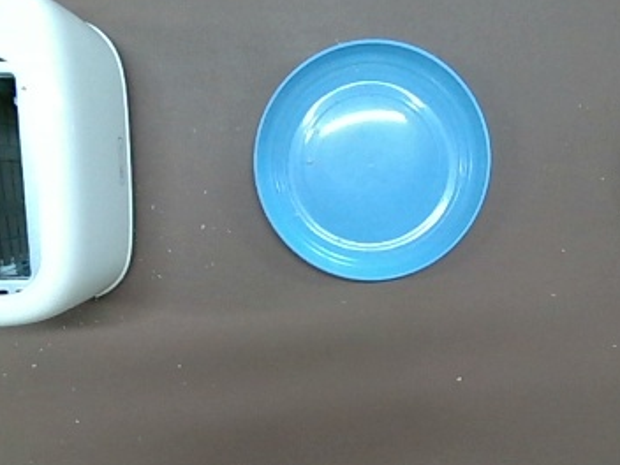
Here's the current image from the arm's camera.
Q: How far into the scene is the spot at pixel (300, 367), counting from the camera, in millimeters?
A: 612 mm
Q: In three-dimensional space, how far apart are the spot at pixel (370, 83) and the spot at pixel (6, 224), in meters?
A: 0.308 m
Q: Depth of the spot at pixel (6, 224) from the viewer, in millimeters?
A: 472 mm
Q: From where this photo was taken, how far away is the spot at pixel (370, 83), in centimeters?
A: 58.7 cm
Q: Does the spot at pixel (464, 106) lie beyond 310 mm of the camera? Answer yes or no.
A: yes
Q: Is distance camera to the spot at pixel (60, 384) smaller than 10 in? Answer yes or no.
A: no
